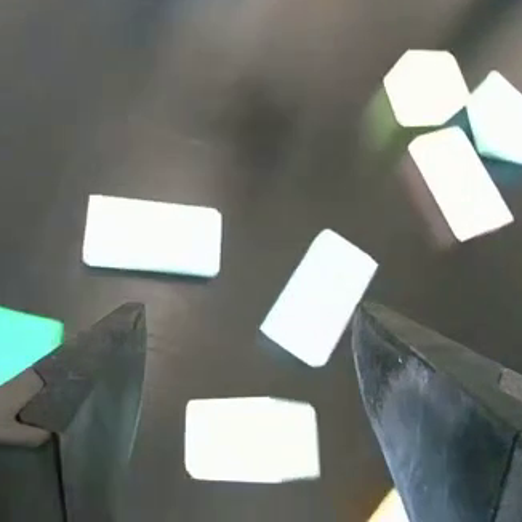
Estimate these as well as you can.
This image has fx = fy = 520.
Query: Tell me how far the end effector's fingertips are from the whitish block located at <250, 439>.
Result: ~0.133 meters
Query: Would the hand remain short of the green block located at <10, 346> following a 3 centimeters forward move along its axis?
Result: yes
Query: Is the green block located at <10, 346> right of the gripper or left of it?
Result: left
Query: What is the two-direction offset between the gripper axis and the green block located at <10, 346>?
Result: left: 0.084 meters and down: 0.049 meters
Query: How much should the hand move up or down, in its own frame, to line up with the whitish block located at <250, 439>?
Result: down: 0.103 meters
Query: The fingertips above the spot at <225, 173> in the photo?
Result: no
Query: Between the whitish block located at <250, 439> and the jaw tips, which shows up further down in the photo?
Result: the whitish block located at <250, 439>
